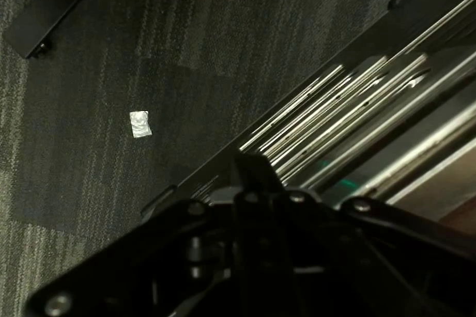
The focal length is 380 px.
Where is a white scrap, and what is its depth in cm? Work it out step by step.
Pixel: (140, 124)
Edge pixels: (138, 111), (143, 137)
Size in pixels = √((143 - 138)² + (137 - 111)²) = 26 px
Physical size ≈ 7.3 cm
Distance = focal length · physical size / size in pixels = 380 · 7.3 / 26 = 106.7 cm
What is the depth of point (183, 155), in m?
1.056
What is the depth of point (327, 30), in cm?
98.8
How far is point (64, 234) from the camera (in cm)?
113.3
